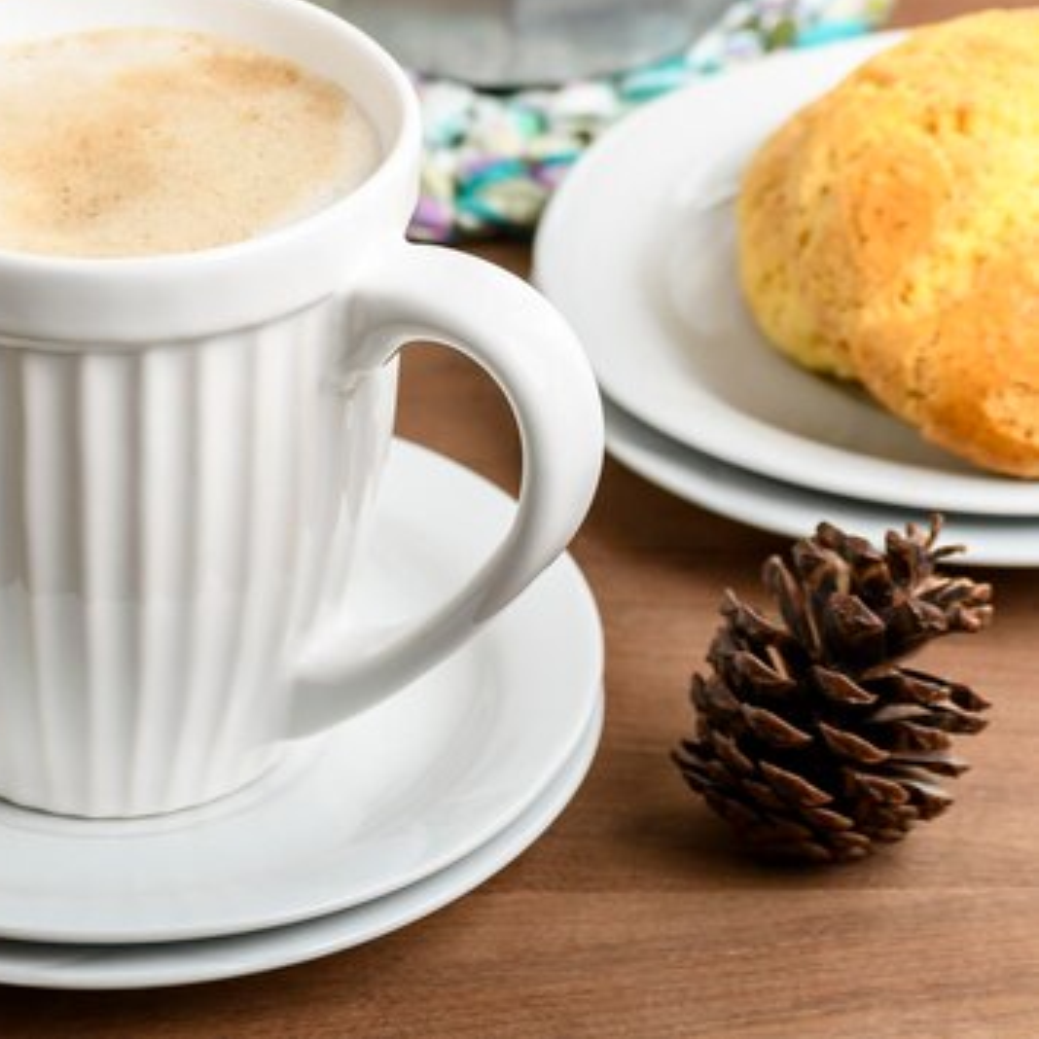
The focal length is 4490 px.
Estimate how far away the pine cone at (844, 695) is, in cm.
75.1
